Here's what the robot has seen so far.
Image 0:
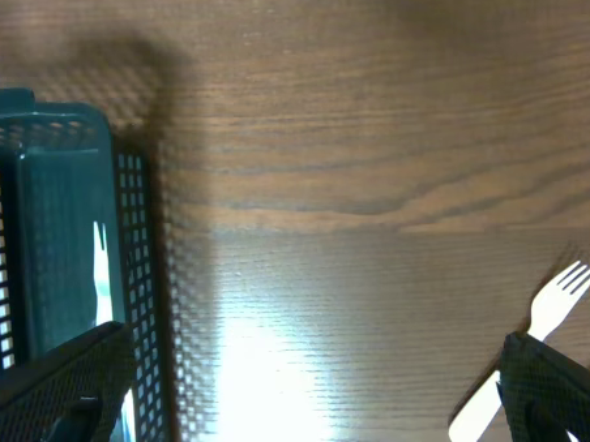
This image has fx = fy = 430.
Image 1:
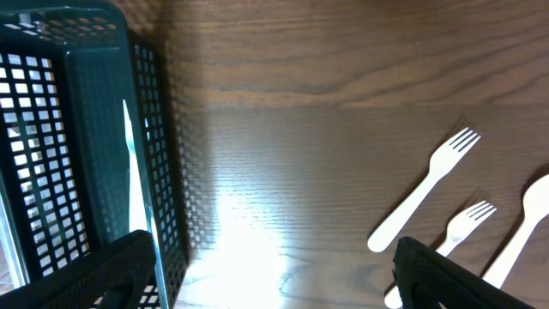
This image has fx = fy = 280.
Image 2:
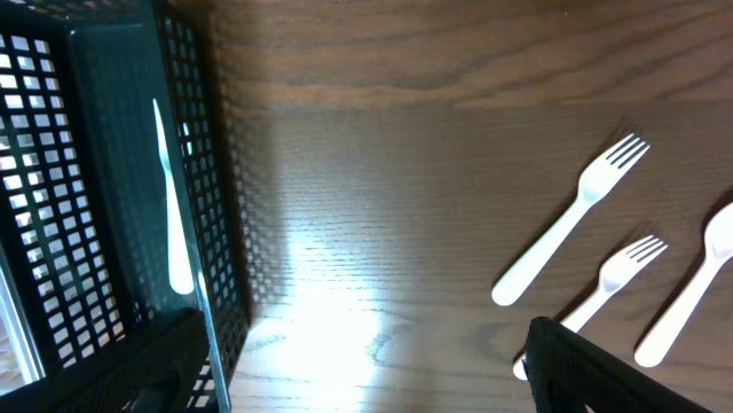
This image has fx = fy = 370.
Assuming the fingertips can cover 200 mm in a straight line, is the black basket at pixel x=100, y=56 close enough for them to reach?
No
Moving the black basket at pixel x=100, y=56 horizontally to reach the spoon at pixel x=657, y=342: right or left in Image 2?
Right
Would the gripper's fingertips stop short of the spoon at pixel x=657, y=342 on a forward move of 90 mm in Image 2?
Yes
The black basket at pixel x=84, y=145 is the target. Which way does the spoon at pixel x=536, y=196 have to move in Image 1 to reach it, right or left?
Left
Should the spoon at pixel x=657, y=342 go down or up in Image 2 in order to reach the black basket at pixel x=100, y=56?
Up
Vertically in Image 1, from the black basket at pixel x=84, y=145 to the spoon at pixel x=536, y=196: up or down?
Down
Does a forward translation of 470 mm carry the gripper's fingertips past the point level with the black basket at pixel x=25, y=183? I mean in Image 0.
Yes
